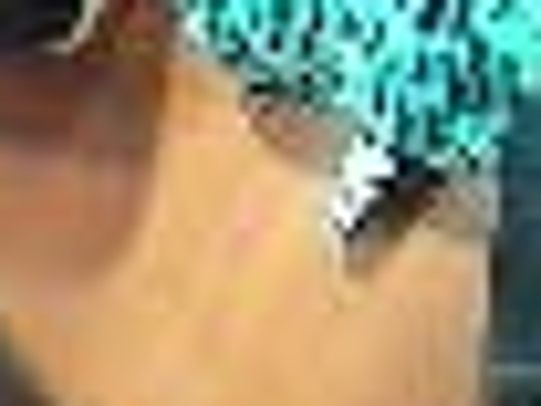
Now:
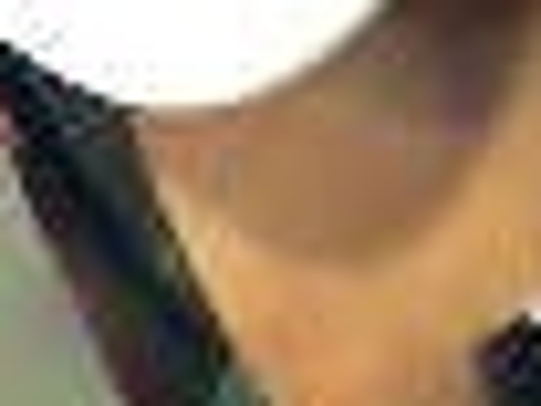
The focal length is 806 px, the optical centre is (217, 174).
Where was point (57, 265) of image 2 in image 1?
out of view
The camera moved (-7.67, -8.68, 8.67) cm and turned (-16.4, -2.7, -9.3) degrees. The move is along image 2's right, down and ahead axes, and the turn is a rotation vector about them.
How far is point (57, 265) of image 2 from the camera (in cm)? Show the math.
Same point in image 1: out of view, so can't triangulate
Depth by eye ≈ 168.6 cm
